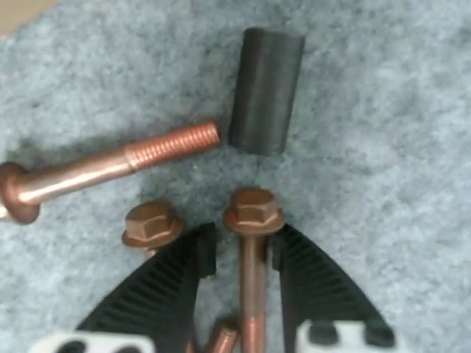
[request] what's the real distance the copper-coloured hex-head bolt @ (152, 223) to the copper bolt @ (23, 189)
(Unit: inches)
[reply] About 1.6 in, straight-line.
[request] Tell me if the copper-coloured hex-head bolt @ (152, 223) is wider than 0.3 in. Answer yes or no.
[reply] Yes.
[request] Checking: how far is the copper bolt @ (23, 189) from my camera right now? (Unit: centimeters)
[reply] 10.1 cm or so.
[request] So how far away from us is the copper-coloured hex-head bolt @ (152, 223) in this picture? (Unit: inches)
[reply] 4.1 in from the camera.
